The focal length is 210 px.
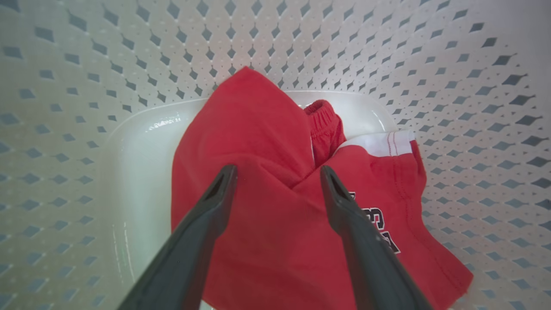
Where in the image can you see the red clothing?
[258,128]

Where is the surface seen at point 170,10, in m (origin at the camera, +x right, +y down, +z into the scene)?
(-0.049, -0.070, 0.091)

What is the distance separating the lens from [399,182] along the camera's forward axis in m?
0.166

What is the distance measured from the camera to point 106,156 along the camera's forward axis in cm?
13.0

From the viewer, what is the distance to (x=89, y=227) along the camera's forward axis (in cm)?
11.9

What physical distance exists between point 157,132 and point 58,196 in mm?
66

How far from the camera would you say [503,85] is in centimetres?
11.8

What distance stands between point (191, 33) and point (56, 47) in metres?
0.058

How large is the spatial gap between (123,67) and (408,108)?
204 mm

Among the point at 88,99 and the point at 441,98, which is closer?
the point at 88,99

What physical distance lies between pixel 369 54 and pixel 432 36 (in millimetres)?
39

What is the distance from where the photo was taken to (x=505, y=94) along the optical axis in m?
0.119

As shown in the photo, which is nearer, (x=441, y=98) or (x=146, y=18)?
(x=146, y=18)

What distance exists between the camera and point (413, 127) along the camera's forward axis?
0.570ft

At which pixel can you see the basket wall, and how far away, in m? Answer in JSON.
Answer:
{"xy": [86, 64], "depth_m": 0.095}

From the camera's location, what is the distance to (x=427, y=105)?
159 mm

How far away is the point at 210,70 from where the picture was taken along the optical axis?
0.136 meters

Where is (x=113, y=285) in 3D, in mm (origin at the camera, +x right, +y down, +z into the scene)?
(-102, 76, 124)
